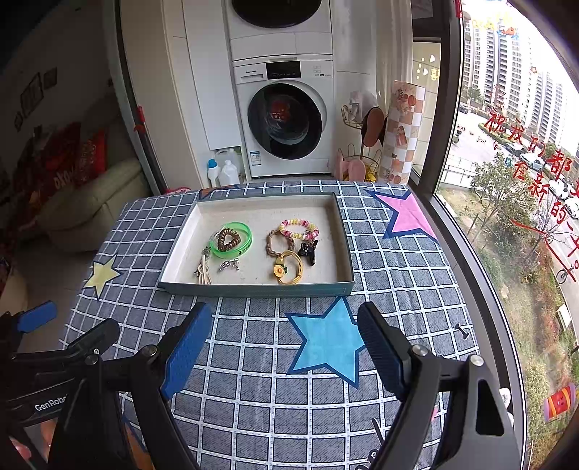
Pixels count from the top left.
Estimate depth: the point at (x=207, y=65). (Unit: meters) ~0.951 meters
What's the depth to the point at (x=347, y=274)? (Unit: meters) ~0.314 meters
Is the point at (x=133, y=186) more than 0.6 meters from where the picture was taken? yes
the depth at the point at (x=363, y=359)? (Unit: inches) ~9.4 inches
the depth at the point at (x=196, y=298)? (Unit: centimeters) ~32.1 centimeters
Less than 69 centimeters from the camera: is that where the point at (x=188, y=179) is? no
